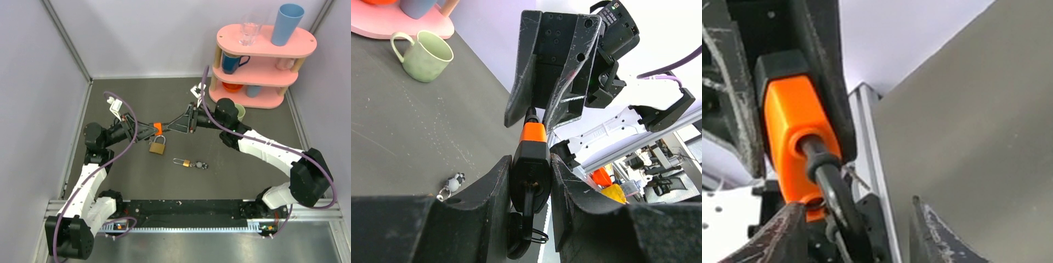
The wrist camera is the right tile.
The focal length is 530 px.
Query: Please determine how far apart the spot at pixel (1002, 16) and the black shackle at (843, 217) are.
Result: 0.545 meters
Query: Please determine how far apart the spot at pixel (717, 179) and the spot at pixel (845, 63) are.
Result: 0.278 meters
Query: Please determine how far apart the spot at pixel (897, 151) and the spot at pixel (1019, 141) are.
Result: 0.174 meters
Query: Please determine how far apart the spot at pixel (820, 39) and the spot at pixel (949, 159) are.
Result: 0.395 meters
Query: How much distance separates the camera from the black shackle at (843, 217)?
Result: 0.135 meters
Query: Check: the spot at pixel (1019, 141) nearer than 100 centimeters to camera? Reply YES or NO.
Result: YES
